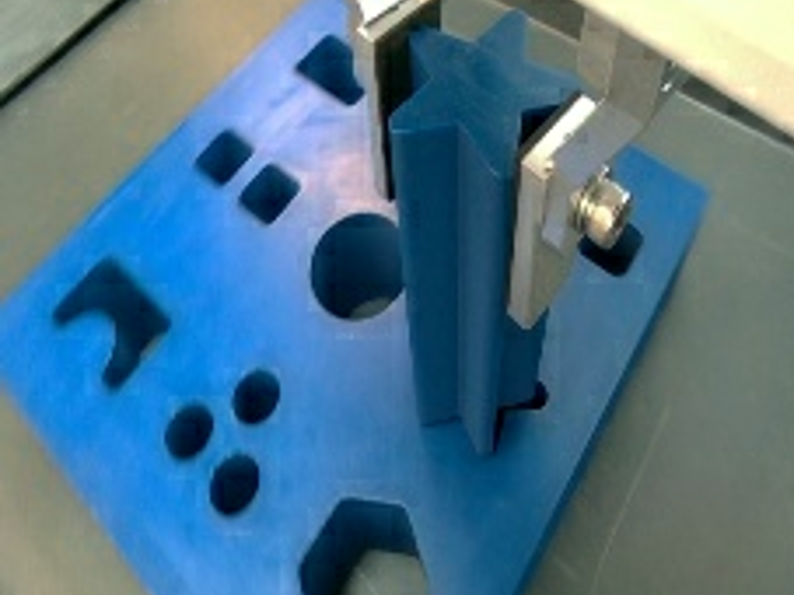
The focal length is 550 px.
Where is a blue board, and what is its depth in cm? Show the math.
Location: (194, 358)
Edges: (62, 249), (554, 515)
Apparent size = √((554 - 62)² + (515 - 249)²) = 559 px
Actual size ≈ 23.3 cm
Distance = focal length · actual size / apparent size = 550 · 23.3 / 559 = 22.9 cm
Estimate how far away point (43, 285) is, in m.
0.241
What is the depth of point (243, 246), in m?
0.242
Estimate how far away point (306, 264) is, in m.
0.236
